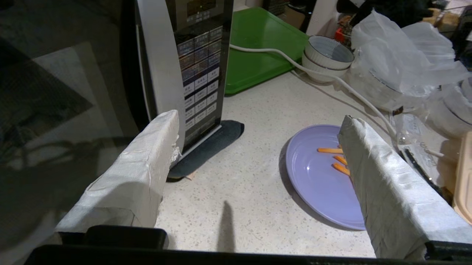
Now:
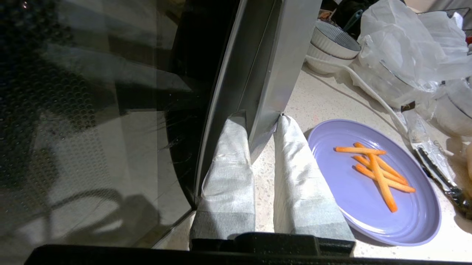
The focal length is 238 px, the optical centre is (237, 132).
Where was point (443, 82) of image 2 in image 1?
[439, 86]
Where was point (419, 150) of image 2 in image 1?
[405, 151]
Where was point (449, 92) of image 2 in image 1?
[443, 96]
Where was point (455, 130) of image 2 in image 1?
[452, 132]
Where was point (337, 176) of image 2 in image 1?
[315, 173]
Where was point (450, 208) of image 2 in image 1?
hidden
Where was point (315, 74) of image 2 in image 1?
[313, 83]
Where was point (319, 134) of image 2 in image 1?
[303, 138]
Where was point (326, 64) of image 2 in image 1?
[319, 75]
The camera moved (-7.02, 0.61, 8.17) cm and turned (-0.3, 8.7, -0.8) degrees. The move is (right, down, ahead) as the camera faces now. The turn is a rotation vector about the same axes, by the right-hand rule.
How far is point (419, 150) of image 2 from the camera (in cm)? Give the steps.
Same point in image 1: (405, 151)
Lens distortion: small
Corrected for the turn = (405, 151) rotated by (0.3, -8.7, 0.8) degrees = (355, 150)
Disparity in x = 355 − 419 = -64 px
Pixels from centre = 355 − 237 = 118 px
Depth = (focal length × move right − pixels from centre × move ahead) / disparity = (238 × (-7.02) − 118 × 8.17) / (-64) = (-1670.76 − 964.06) / (-64) = -2634.82 / (-64) = 41.2 cm
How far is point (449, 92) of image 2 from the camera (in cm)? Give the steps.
Same point in image 1: (443, 96)
Lens distortion: small
Corrected for the turn = (443, 96) rotated by (0.3, -8.7, 0.8) degrees = (387, 101)
Disparity in x = 387 − 449 = -62 px
Pixels from centre = 387 − 237 = 150 px
Depth = (focal length × move right − pixels from centre × move ahead) / disparity = (238 × (-7.02) − 150 × 8.17) / (-62) = (-1670.76 − 1225.5) / (-62) = -2896.26 / (-62) = 46.7 cm
